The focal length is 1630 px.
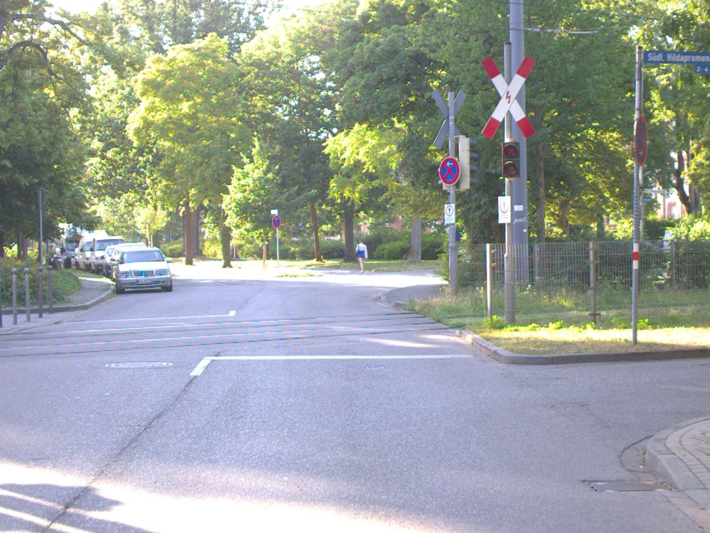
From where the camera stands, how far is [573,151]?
4391cm

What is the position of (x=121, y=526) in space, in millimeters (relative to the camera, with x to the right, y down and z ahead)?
(-1285, 1422, 9049)

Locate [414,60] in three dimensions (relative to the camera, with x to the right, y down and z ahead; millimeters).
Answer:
(1490, -5060, 40529)

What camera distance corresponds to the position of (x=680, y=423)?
13486 mm

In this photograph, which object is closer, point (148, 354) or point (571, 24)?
point (148, 354)

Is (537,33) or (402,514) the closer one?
(402,514)

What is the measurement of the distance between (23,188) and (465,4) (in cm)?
2067

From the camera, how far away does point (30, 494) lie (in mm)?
10370

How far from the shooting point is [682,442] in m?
11.8

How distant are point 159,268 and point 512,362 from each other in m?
33.4

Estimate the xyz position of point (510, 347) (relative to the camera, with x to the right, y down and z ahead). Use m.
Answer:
(1.99, 1.03, 20.90)

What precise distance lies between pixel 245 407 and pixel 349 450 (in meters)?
3.12

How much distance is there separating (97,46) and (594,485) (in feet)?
129

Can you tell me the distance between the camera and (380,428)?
44.3ft

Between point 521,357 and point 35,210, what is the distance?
37.1 m

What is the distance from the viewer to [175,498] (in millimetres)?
9994

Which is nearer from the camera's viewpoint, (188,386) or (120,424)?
(120,424)

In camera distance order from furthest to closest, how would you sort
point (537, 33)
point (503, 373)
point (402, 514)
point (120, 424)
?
point (537, 33), point (503, 373), point (120, 424), point (402, 514)

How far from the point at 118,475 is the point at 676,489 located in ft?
12.4

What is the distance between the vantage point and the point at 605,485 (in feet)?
34.0

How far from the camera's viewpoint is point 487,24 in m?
38.0

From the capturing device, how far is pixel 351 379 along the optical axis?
17781 mm

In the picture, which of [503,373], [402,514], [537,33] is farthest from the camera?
[537,33]
